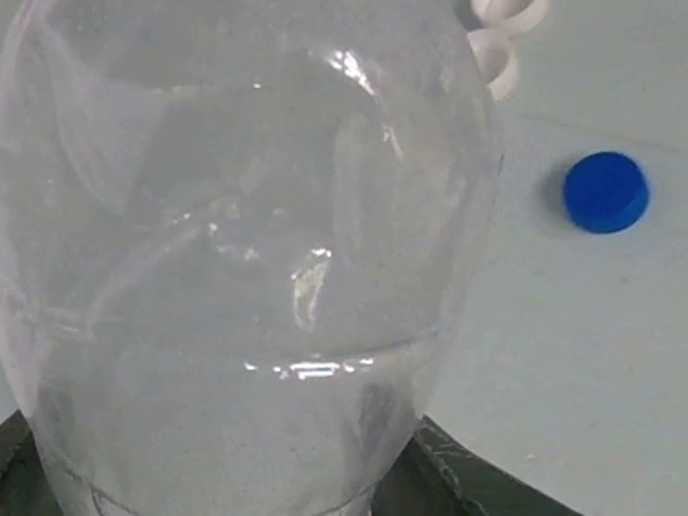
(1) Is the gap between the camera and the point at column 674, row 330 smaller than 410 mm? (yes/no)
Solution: yes
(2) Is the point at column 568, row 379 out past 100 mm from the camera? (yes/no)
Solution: yes
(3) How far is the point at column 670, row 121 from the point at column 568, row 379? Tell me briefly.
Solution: I'd say 108 mm.
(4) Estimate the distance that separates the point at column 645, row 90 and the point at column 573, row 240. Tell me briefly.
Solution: Approximately 67 mm.
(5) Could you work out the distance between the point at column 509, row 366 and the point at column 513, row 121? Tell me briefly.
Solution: That's roughly 109 mm.
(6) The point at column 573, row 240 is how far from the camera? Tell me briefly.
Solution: Estimated at 324 mm.
